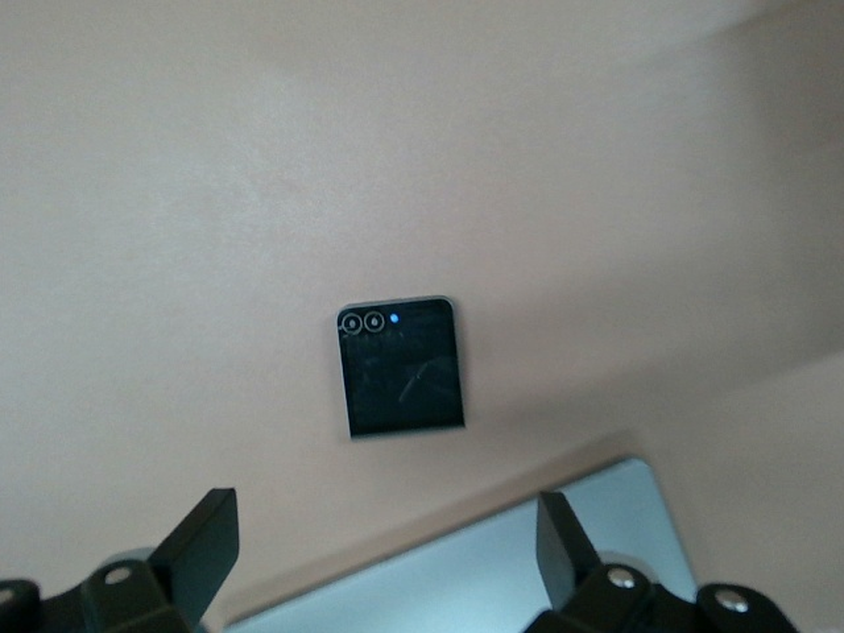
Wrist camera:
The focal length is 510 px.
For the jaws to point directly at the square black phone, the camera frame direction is up.
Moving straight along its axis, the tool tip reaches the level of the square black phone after 160 mm.
